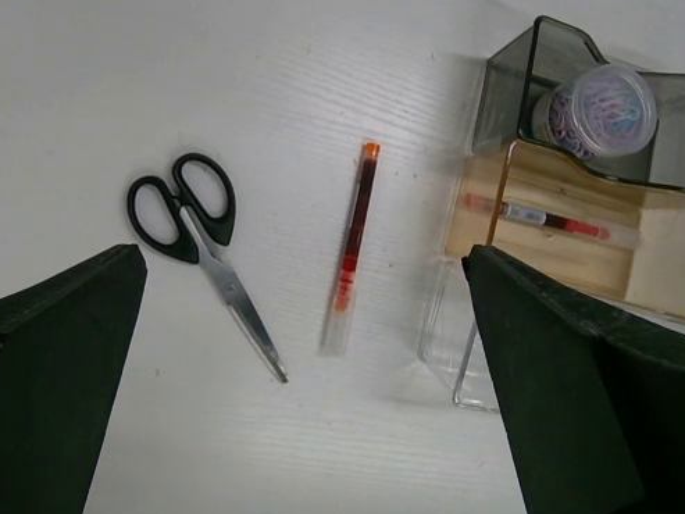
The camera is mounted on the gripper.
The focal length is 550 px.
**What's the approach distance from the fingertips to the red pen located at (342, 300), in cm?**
Projected onto the approach axis, the distance from the fingertips to the red pen located at (342, 300) comes to 8.9 centimetres.

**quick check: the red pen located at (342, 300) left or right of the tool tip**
To line up with the red pen located at (342, 300), the gripper must shift right.

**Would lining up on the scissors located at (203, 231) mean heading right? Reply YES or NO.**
NO.

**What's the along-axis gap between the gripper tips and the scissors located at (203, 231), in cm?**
The along-axis distance from the fingertips to the scissors located at (203, 231) works out to 11.4 centimetres.

